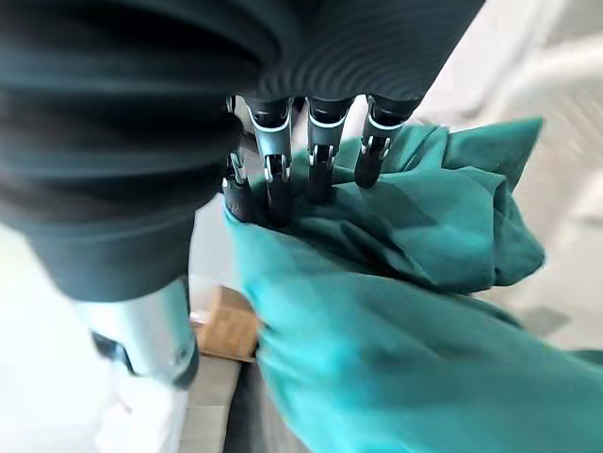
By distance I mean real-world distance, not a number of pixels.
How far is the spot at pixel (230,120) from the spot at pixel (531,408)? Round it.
About 12 centimetres, straight-line.

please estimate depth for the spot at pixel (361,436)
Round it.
The depth is 9 centimetres.

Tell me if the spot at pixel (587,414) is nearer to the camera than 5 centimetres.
no

